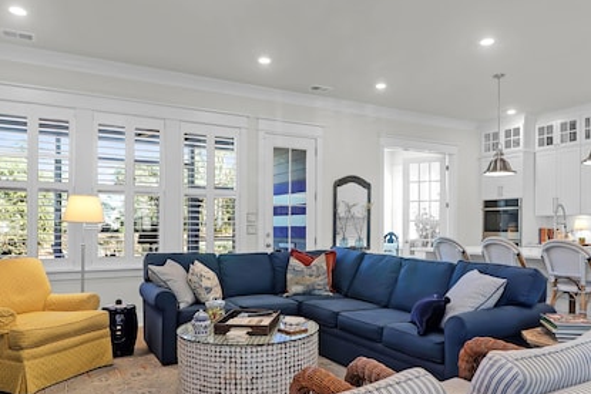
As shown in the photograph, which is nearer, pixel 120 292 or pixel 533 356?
pixel 533 356

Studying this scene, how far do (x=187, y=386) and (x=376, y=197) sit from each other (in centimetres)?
474

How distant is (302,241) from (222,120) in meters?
1.84

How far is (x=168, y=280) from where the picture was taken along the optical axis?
4.08m

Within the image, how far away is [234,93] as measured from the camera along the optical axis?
6093 mm

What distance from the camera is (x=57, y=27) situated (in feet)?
14.6

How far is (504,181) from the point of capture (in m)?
7.83

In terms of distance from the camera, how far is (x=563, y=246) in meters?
3.92

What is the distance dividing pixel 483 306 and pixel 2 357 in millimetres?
3141

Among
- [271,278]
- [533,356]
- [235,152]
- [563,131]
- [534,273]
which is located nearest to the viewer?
[533,356]

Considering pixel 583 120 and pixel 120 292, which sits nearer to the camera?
pixel 120 292

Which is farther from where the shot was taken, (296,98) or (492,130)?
(492,130)

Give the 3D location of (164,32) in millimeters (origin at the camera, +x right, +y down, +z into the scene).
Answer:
(-1155, -1452, 4524)

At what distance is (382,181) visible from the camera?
23.5 ft

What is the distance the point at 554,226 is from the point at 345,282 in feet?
13.0

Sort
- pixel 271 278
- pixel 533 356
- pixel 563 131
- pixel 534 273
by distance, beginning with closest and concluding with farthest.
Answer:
pixel 533 356
pixel 534 273
pixel 271 278
pixel 563 131

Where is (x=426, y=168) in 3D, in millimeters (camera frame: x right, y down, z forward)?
(2385, -507, 9010)

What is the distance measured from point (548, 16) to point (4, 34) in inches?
185

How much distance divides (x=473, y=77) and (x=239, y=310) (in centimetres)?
393

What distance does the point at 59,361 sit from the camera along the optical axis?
11.2ft

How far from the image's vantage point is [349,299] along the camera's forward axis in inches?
178

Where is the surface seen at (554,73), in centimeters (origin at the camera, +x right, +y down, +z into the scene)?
(287, -136, 553)

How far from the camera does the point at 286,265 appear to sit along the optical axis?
16.3ft
